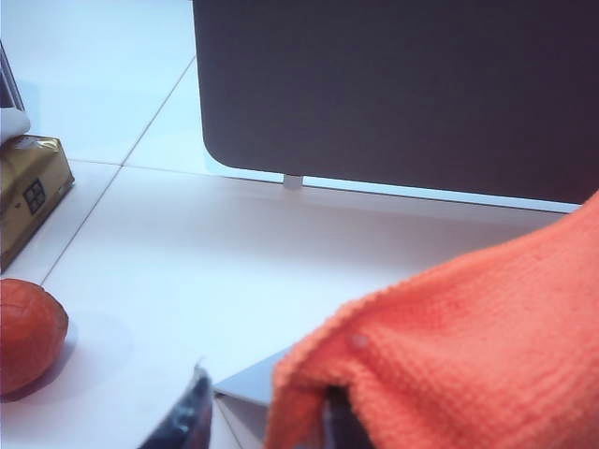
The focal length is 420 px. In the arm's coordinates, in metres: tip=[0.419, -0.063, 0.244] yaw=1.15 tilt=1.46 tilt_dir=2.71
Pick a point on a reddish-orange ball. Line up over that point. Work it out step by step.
Reddish-orange ball: pixel (28, 331)
Going straight down, the gripper lands at: (265, 395)
Offset right in the picture ≈ -0.154 m
Offset up in the picture ≈ 0.119 m
Picture right, in the arm's axes = (cos(yaw), sin(yaw)) = (cos(1.15), sin(1.15)) = (0.408, 0.913)
Picture up, in the arm's axes = (-sin(yaw), cos(yaw)) = (-0.913, 0.408)
Move = offset right × picture right + offset up × picture up = -0.154 × (0.408, 0.913) + 0.119 × (-0.913, 0.408) = (-0.171, -0.092) m
Target = tip + move = (0.419, -0.063) + (-0.171, -0.092) = (0.248, -0.155) m
Length of the move = √((-0.171)² + (-0.092)²) = 0.194 m
Lined up already (within 0.02 m)? 0.194 ≥ 0.02, so no
